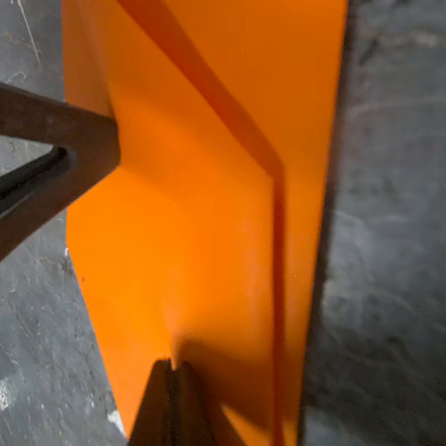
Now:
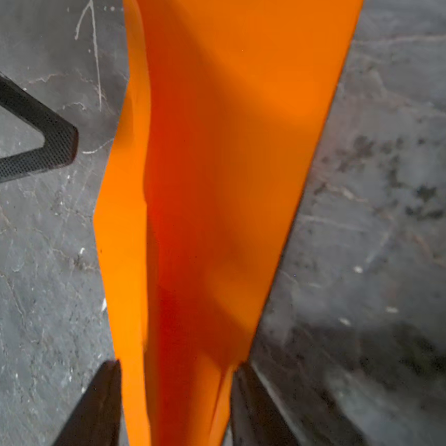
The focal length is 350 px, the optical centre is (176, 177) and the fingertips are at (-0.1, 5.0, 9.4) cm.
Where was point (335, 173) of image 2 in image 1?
[393, 13]
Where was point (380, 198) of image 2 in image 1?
out of view
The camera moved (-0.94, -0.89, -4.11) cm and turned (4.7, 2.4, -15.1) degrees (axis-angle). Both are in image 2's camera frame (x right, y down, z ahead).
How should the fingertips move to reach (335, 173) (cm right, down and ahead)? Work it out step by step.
Match in image 1: (393, 13)
Lens distortion: small
Without the rotation = (393, 13) rotated by (-4.7, -2.4, 15.1) degrees = (397, 106)
Shift in y = 106 - 173 = -67 px
Pixels from centre = 106 - 177 = -71 px
Depth = (focal length * move down - pixels from centre * move ahead) / shift = (350 * (-0.89) - (-71) * (-4.11)) / (-67) = (-311.5 - 291.81) / (-67) = -603.31 / (-67) = 9.0 cm
Right of the camera = (x - centre x) * depth / focal length = (335 - 176) * 9.0 / 350 = 4.1 cm
Down from the camera = (y - centre y) * depth / focal length = (173 - 177) * 9.0 / 350 = -0.1 cm
Offset = (right, down, depth) - fingertips = (4.1, -0.1, 9.0) - (-0.1, 5.0, 9.4) = (4.2, -5.1, -0.4) cm
Would the fingertips close on that exact spot? no
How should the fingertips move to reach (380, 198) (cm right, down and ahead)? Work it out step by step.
Match in image 1: out of view, so can't triangulate
Estimated depth: about 8.9 cm
Right of the camera = (x - centre x) * depth / focal length = (380 - 176) * 8.9 / 350 = 5.2 cm
Down from the camera = (y - centre y) * depth / focal length = (198 - 177) * 8.9 / 350 = 0.5 cm
Offset = (right, down, depth) - fingertips = (5.2, 0.5, 8.9) - (-0.1, 5.0, 9.4) = (5.3, -4.5, -0.5) cm
Would the fingertips close on that exact spot? no
